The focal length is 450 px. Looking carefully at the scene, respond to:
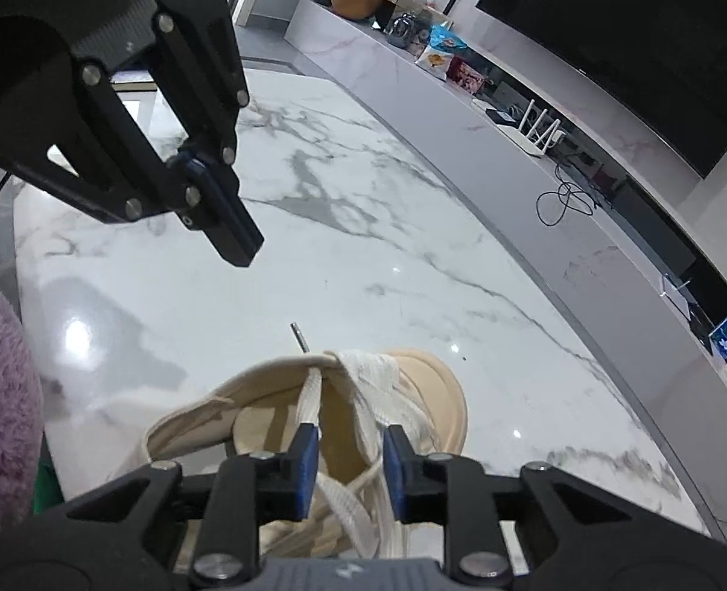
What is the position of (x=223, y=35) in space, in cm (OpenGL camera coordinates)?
(-5.7, 11.0, -16.1)

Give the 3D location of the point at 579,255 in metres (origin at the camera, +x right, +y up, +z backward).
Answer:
(0.764, 0.150, -1.473)

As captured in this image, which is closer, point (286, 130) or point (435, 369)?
point (435, 369)

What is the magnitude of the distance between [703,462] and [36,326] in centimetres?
178.6

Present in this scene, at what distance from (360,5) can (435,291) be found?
231.7 cm

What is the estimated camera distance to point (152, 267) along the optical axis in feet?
1.096

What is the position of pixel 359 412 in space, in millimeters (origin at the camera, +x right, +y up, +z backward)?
(-2, -54, -205)

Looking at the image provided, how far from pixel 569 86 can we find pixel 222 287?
1.801 m

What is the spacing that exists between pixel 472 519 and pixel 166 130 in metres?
0.533

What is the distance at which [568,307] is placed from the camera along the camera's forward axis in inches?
60.46

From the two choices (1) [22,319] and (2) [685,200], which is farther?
(2) [685,200]

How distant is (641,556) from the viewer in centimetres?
4.8

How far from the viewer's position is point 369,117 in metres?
0.779

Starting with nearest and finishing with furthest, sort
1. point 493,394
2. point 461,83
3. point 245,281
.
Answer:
1. point 245,281
2. point 493,394
3. point 461,83

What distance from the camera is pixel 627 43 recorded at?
128.4cm

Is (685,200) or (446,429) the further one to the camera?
(685,200)

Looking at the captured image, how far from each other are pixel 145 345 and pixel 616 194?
1816mm

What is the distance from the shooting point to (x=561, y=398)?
1.493ft

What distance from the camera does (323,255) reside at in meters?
0.439

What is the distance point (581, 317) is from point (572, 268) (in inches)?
7.03

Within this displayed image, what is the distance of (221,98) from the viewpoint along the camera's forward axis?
17.2 centimetres

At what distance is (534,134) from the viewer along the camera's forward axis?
1.709 m

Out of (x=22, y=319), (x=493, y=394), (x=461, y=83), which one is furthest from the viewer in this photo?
(x=461, y=83)
